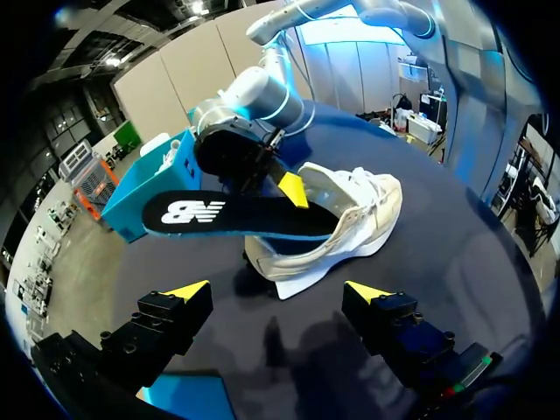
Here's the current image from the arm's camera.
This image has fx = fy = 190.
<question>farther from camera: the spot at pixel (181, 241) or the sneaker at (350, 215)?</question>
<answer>The spot at pixel (181, 241).</answer>
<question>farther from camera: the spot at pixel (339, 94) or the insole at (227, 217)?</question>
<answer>The spot at pixel (339, 94).</answer>
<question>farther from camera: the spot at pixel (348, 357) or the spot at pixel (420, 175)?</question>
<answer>The spot at pixel (420, 175).</answer>
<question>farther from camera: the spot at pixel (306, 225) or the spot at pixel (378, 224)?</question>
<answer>The spot at pixel (378, 224).</answer>
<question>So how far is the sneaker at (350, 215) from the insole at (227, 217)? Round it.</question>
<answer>Approximately 14 centimetres.</answer>
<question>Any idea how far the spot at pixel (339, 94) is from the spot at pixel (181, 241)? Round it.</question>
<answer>Approximately 246 centimetres.</answer>
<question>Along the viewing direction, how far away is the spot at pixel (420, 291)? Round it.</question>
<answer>Approximately 20 centimetres.</answer>
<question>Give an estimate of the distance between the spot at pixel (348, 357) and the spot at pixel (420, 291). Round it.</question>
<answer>Approximately 14 centimetres.</answer>
